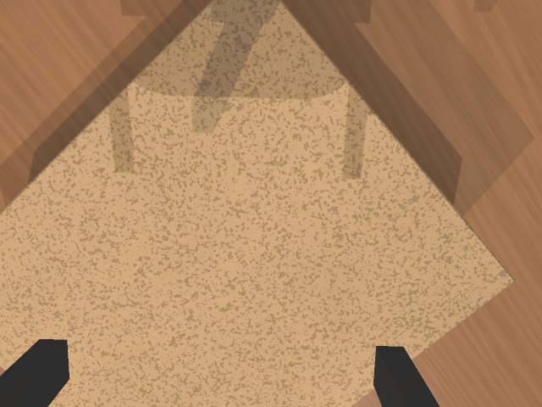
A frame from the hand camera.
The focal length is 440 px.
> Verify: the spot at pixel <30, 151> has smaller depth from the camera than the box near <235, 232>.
no
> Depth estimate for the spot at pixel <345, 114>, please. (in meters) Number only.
0.159
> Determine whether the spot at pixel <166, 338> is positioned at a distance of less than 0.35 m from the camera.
yes
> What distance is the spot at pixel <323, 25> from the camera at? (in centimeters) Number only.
21.6
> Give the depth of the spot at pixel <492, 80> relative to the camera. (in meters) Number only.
0.222
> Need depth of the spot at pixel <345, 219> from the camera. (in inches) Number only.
6.6
